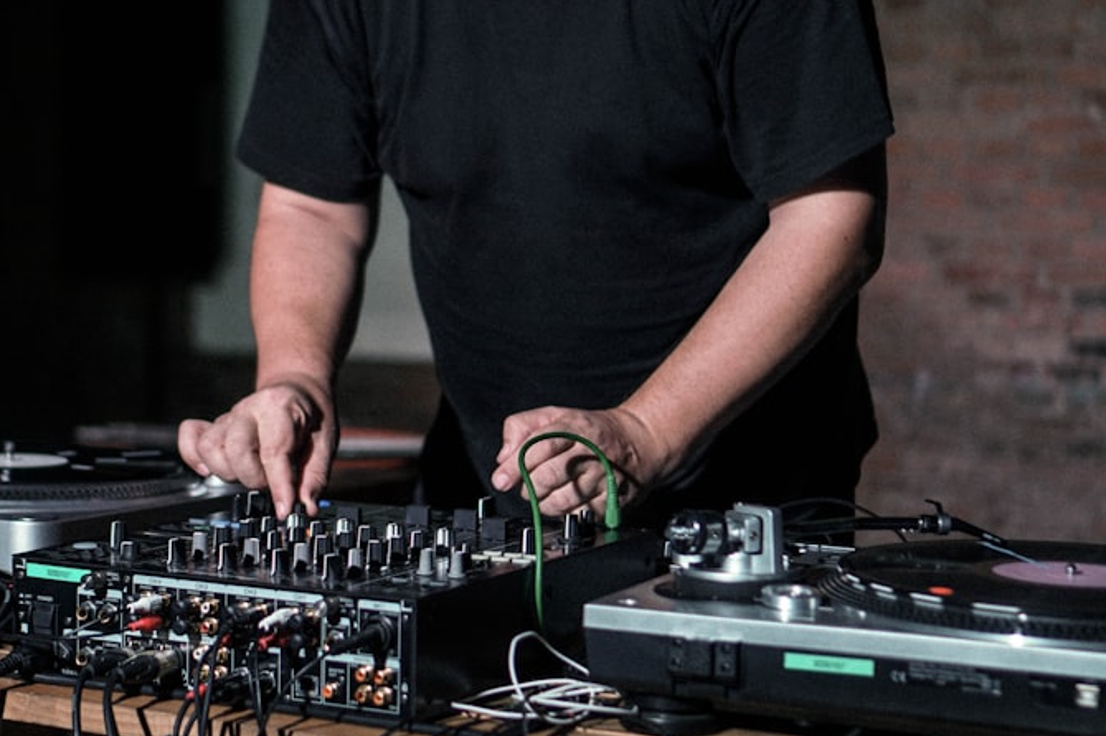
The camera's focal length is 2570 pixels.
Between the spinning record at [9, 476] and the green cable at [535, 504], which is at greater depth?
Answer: the spinning record
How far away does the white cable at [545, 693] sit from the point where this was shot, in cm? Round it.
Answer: around 168 cm
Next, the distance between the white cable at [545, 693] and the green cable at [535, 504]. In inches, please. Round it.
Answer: around 5 in
